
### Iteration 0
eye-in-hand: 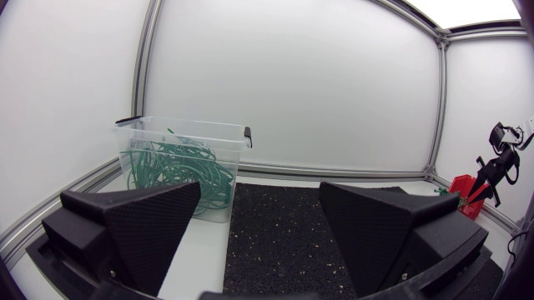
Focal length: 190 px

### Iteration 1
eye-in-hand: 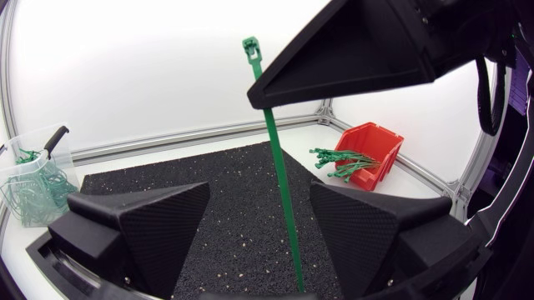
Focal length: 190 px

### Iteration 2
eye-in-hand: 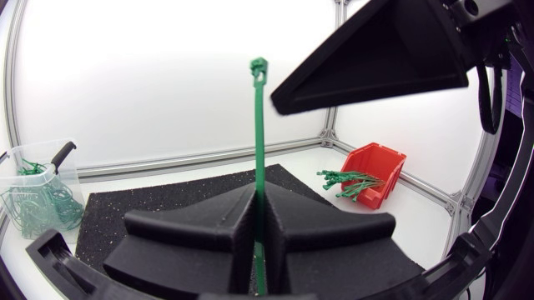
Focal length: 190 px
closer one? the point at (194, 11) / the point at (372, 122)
The point at (194, 11)
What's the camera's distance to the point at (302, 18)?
Around 650 millimeters
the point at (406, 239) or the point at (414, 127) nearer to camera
The point at (406, 239)
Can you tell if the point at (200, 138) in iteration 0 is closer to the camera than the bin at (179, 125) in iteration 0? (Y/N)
Y
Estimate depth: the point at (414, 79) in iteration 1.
Around 45 millimeters
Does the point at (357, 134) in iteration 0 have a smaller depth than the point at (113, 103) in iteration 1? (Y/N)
N
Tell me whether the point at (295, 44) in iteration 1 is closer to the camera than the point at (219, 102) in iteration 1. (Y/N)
Y
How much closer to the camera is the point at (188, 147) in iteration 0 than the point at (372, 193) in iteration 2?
103 millimeters
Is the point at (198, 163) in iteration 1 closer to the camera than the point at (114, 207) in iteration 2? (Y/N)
N
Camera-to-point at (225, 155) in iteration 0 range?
Around 301 millimeters
